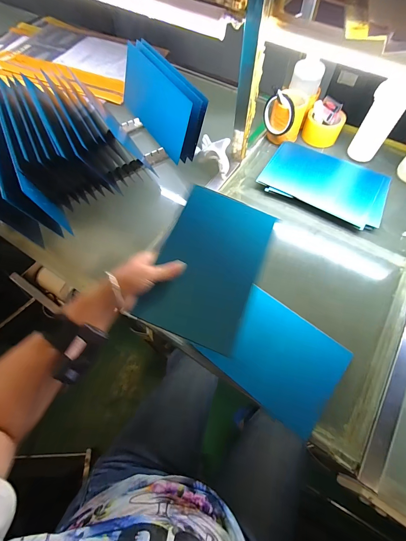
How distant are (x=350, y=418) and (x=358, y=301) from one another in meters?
0.206

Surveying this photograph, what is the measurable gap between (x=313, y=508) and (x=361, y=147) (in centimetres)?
103.4

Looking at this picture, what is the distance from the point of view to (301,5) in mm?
587

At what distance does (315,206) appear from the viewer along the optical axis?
61.5 centimetres

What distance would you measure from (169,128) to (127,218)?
1.187ft

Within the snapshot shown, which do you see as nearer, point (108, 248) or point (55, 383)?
point (55, 383)

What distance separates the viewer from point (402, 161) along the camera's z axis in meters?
0.639

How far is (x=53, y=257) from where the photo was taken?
0.563 m

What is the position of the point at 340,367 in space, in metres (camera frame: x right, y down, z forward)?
(0.239, 0.168, 0.454)

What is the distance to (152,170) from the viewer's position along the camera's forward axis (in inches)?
25.73

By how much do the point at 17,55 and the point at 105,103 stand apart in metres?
0.432

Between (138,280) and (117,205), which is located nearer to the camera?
(138,280)

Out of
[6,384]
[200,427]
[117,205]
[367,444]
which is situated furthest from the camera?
[117,205]

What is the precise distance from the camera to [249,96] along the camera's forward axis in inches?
21.22

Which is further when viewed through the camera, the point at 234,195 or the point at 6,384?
the point at 234,195

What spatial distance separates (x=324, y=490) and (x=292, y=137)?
3.360ft

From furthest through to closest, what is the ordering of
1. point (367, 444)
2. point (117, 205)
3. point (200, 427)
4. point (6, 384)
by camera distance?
point (117, 205)
point (200, 427)
point (367, 444)
point (6, 384)

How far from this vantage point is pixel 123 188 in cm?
63.1

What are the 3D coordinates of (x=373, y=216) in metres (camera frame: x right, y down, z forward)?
(0.376, -0.119, 0.578)

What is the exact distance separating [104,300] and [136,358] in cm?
83.4

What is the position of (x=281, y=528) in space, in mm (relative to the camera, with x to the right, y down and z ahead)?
(135, 444, 451)

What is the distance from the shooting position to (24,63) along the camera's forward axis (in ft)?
3.011

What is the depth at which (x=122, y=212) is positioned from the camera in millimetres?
624
